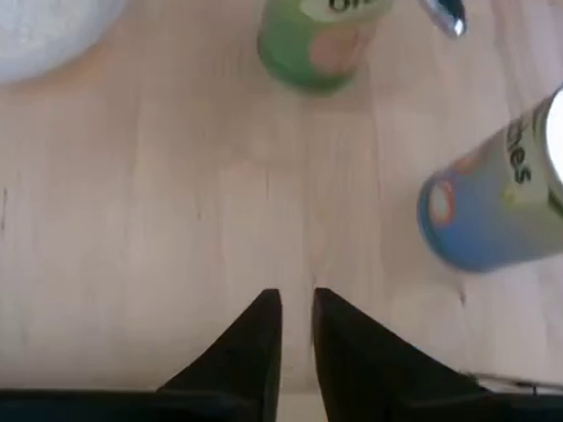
Prompt: What depth does the camera see the green can at pixel (323, 40) at? Answer in a sentence.
Response: It's roughly 21.4 cm from the lens.

Prompt: In the wrist-mounted camera's frame, is an up or a down shift needed to point at the green can at pixel (323, 40)? Answer in a sentence.
Response: The answer is up.

Prompt: Lateral offset direction of the green can at pixel (323, 40) relative to the TCP: left or right? Tell me briefly.
Response: The green can at pixel (323, 40)? right.

